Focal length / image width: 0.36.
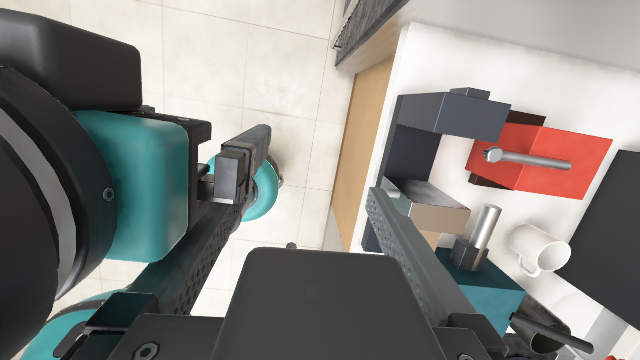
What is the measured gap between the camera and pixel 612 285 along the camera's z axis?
58.9 centimetres

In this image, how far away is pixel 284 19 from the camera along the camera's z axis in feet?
4.125

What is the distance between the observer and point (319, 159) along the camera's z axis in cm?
149.4

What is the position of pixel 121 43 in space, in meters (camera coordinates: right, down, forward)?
(-0.063, -0.043, 0.078)

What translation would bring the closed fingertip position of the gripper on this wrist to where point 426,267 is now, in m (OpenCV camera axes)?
(0.049, 0.026, -0.072)

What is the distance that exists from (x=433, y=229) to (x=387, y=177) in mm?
155

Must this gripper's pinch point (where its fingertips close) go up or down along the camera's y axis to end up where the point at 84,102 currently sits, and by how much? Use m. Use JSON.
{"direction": "up", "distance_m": 0.029}

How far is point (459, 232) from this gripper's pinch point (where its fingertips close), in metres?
0.377

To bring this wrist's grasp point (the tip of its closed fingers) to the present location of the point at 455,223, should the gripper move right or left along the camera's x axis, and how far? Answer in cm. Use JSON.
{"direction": "right", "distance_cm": 24.4}

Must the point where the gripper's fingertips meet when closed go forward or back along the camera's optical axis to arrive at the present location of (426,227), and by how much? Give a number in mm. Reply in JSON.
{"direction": "forward", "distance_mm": 258}

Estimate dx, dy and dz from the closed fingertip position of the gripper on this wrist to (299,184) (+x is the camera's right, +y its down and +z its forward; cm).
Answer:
(-12.1, 2.0, 136.6)

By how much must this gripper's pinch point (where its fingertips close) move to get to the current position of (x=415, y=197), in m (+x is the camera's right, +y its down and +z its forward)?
(0.178, 0.023, 0.268)

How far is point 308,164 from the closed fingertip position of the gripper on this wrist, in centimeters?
133.6

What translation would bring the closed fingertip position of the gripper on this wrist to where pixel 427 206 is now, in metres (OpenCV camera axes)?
(0.189, 0.036, 0.246)

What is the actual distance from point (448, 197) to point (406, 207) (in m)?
0.109

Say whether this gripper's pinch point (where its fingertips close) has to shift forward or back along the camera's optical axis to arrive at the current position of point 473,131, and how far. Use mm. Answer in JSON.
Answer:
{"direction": "forward", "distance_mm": 211}

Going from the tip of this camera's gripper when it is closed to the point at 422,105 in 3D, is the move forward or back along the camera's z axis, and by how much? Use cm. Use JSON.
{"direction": "forward", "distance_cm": 25.1}

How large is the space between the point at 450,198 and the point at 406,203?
106 mm

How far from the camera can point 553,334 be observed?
521 mm

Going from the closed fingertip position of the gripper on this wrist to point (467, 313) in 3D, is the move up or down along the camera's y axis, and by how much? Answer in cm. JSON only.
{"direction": "down", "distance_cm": 3.4}
